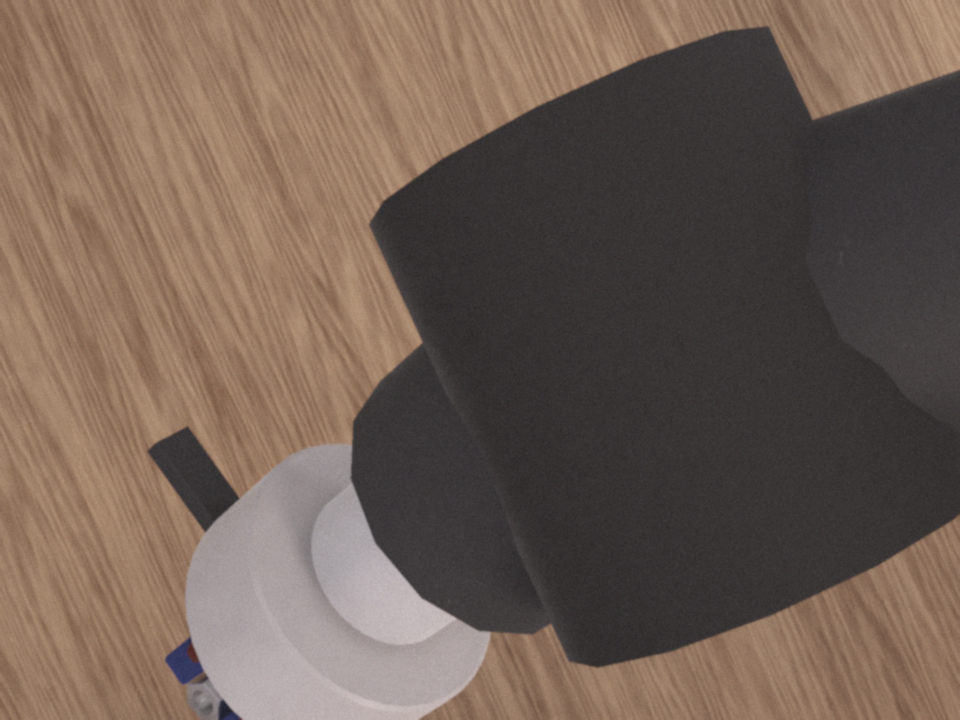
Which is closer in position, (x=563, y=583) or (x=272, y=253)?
(x=563, y=583)

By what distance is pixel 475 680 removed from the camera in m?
0.784

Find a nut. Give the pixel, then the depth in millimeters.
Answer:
[206, 699], 449 millimeters

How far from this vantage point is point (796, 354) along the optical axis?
27.1 cm

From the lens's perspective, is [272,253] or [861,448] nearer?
[861,448]

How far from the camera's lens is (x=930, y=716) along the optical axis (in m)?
0.784

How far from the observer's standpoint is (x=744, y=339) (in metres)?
0.269

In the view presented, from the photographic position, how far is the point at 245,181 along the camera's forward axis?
2.608 feet

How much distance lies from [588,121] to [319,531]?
14.7 centimetres

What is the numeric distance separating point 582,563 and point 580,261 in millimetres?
59

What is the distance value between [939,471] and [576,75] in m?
0.547

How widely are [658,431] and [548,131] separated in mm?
58

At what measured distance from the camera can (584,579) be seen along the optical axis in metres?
0.286

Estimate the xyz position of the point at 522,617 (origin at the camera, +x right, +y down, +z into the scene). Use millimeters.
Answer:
(10, 58, 335)

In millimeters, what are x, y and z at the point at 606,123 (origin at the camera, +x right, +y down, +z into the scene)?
(23, -43, 271)

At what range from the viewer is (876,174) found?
0.280 m

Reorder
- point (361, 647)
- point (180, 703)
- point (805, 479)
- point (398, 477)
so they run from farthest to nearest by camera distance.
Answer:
1. point (180, 703)
2. point (361, 647)
3. point (398, 477)
4. point (805, 479)

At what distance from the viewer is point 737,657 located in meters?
0.785
